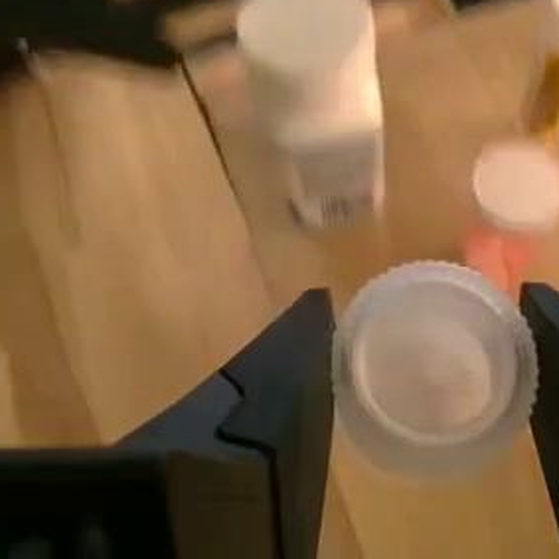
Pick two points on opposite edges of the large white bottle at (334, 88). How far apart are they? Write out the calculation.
Actual size ~ 3.6 cm
Endpoints: (258, 106), (377, 79)
Apparent size = sqrt((377 - 258)**2 + (106 - 79)**2) = 122 px
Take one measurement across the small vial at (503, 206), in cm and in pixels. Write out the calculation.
Actual size ~ 2.3 cm
Endpoints: (472, 189), (547, 232)
Apparent size = sqrt((547 - 472)**2 + (232 - 189)**2) = 86 px
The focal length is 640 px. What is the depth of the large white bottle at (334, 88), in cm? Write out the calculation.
Distance = focal length * actual size / apparent size = 640 * 3.6 / 122 = 18.9 cm
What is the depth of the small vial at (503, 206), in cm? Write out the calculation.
Distance = focal length * actual size / apparent size = 640 * 2.3 / 86 = 17.1 cm
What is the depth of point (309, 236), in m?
0.24
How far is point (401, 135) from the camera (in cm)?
25.6
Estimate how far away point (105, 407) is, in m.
0.35
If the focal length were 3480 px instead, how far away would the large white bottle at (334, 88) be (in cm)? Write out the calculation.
Distance = focal length * actual size / apparent size = 3480 * 3.6 / 122 = 102.7 cm
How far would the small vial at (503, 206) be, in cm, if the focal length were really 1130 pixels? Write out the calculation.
Distance = focal length * actual size / apparent size = 1130 * 2.3 / 86 = 30.2 cm
